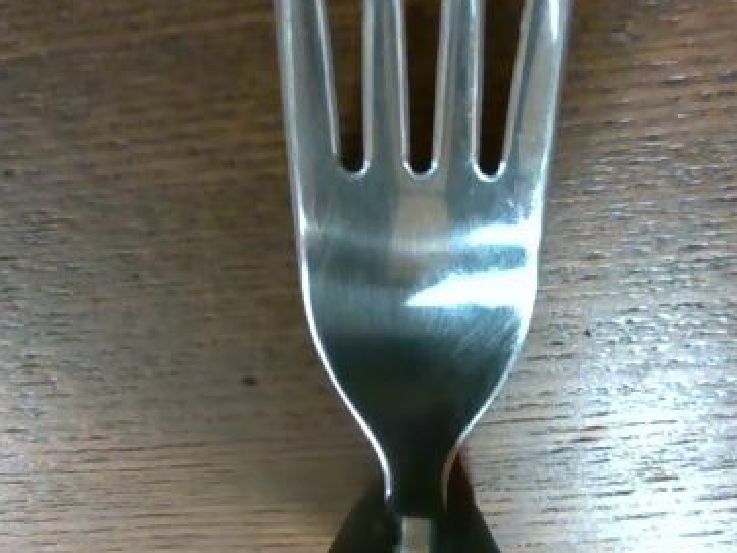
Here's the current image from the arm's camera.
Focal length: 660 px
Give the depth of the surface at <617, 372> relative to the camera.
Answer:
79 millimeters
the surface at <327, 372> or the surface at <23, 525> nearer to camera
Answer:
The surface at <327, 372>
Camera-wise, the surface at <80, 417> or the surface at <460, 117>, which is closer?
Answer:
The surface at <460, 117>
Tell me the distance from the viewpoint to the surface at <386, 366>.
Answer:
76 millimeters
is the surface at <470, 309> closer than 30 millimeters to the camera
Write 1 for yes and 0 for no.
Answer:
0
